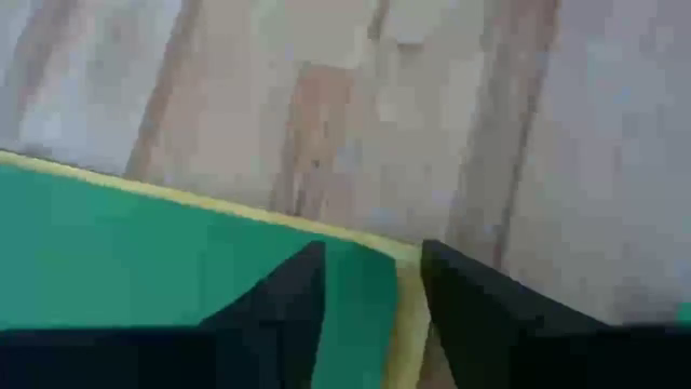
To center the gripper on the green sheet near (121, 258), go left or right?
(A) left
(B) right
A

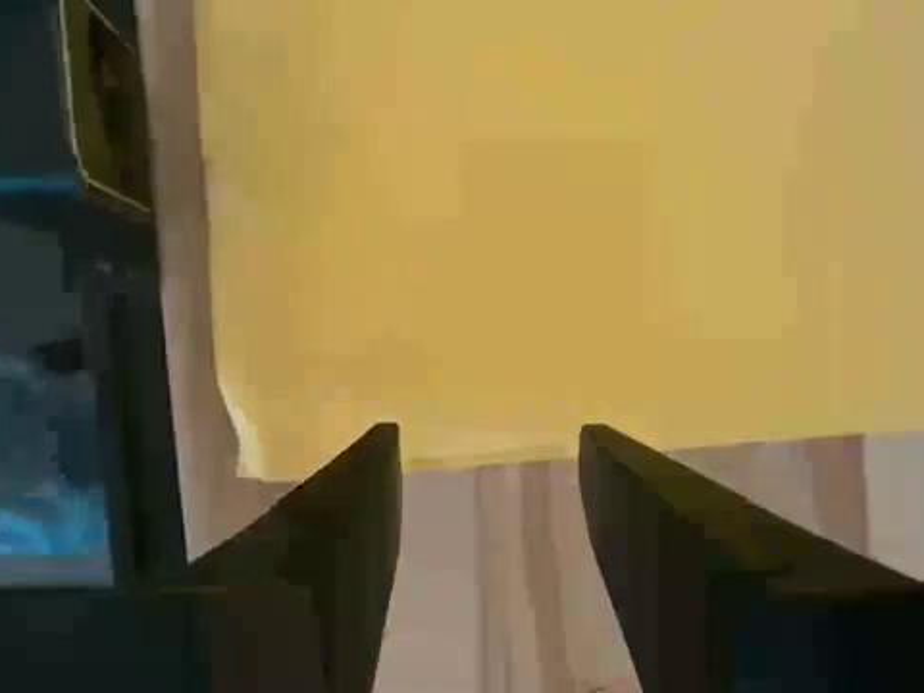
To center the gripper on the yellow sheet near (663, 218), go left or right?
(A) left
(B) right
B

